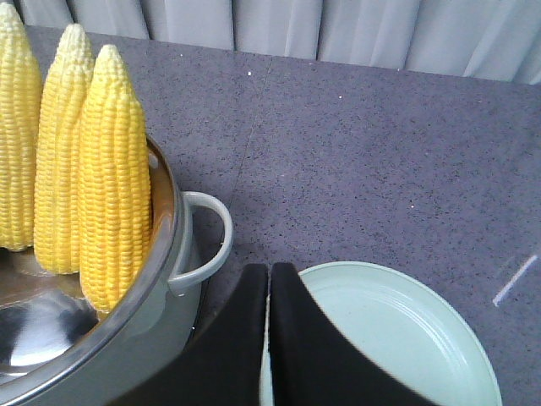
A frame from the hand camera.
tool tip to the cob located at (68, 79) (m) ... 0.25
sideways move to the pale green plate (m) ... right by 0.12
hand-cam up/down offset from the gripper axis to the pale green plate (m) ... down by 0.17
